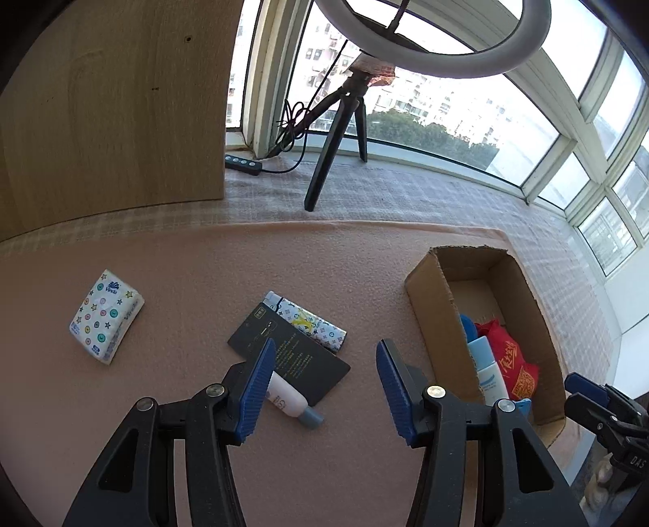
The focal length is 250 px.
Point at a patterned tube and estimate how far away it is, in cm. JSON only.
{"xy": [312, 322], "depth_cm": 22.1}
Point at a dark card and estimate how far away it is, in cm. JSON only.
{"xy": [289, 356], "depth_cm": 20.3}
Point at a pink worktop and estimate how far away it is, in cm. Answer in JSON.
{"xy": [194, 267], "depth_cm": 23.0}
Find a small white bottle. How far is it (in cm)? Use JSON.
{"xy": [289, 405], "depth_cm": 17.1}
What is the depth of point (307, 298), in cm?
24.5
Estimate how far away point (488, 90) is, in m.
0.35
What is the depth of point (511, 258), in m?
0.28
